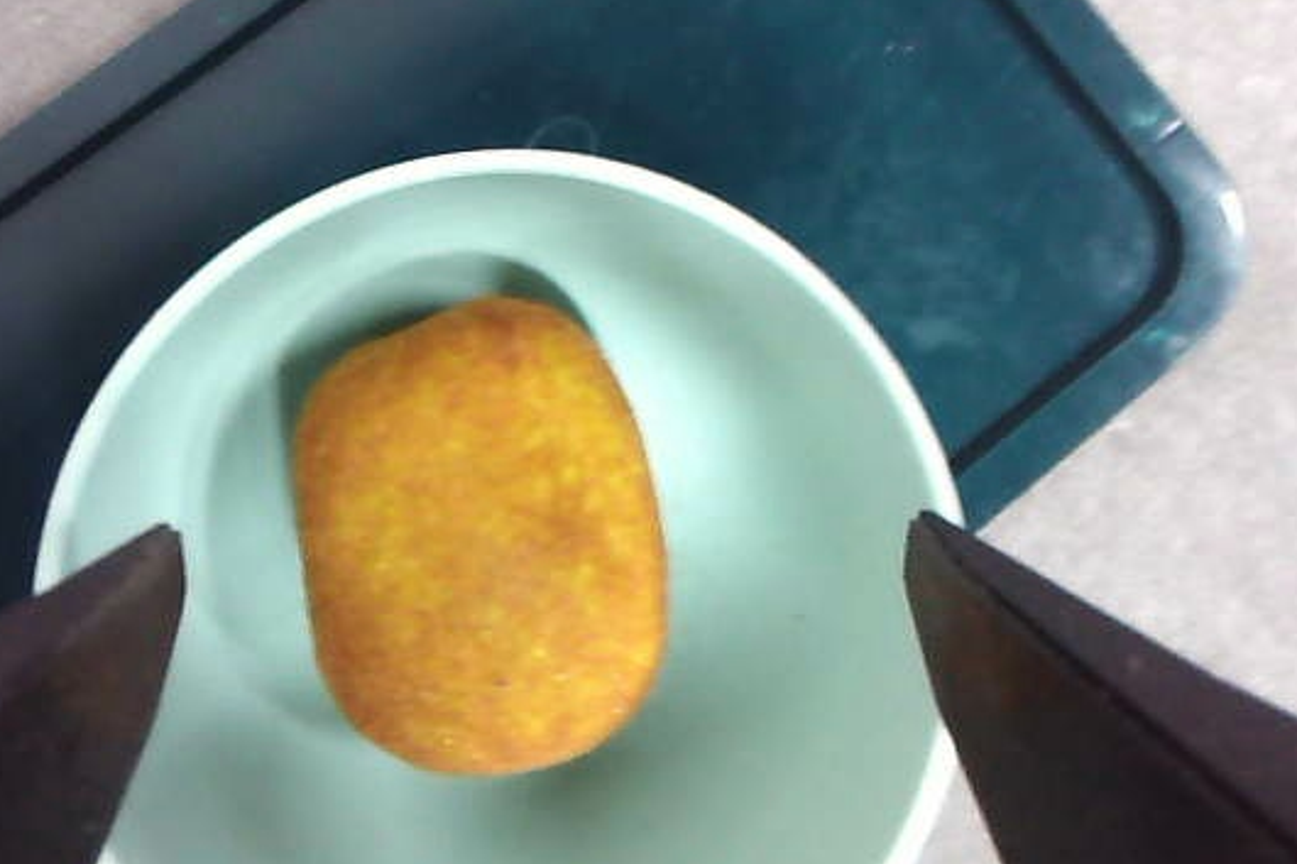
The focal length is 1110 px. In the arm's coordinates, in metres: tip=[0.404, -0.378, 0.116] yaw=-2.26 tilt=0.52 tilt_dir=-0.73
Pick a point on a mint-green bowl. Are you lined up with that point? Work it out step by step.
Mint-green bowl: at (784, 745)
Going straight down, the gripper lands at: (551, 532)
Error right in the image ≈ 0.035 m
Error up in the image ≈ -0.032 m
Image right, in the arm's axes = (cos(yaw), sin(yaw)) = (cos(-2.26), sin(-2.26)) = (-0.636, -0.772)
Image up, in the arm's axes = (-sin(yaw), cos(yaw)) = (0.772, -0.636)
Move = error right * image right + error up * image up = 0.035 * (-0.636, -0.772) + (-0.032) * (0.772, -0.636) = (-0.047, -0.007) m
Target = tip + move = (0.404, -0.378) + (-0.047, -0.007) = (0.357, -0.385) m
Distance to move = sqrt((-0.047)^2 + (-0.007)^2) = 0.048 m
Lined up (within 0.02 m)? 0.048 >= 0.02, so no
